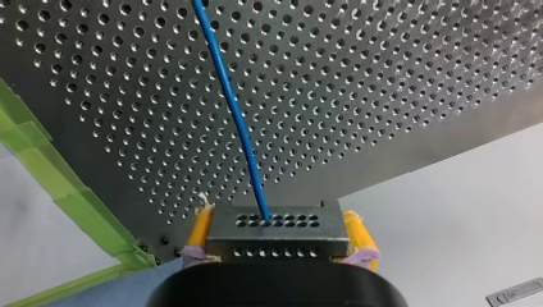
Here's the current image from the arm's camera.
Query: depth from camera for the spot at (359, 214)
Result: around 51.9 centimetres
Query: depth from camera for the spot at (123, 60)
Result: around 34.0 centimetres
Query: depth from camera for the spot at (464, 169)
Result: around 49.7 centimetres
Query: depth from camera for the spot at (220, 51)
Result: around 34.7 centimetres
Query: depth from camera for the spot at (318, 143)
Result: around 42.9 centimetres
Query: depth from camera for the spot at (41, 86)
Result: around 34.3 centimetres
